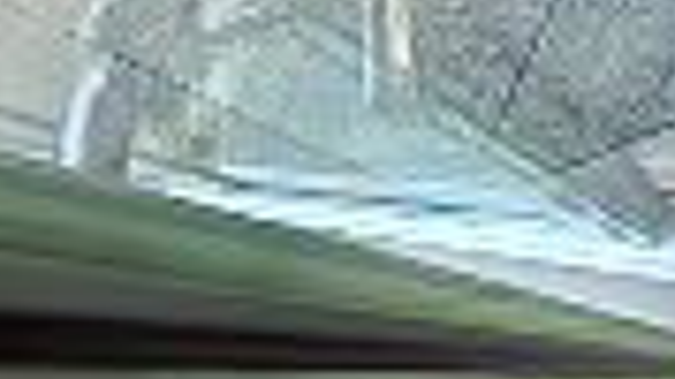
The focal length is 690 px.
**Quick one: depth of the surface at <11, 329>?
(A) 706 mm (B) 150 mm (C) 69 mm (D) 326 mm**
(B) 150 mm

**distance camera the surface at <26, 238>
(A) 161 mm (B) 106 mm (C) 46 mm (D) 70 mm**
(A) 161 mm

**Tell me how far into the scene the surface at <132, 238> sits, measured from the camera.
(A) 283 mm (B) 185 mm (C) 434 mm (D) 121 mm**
(B) 185 mm

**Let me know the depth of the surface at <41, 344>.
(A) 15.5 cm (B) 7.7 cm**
(A) 15.5 cm

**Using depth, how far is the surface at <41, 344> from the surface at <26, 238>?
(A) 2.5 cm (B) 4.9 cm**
(A) 2.5 cm

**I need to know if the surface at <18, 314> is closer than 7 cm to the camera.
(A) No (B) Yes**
(A) No

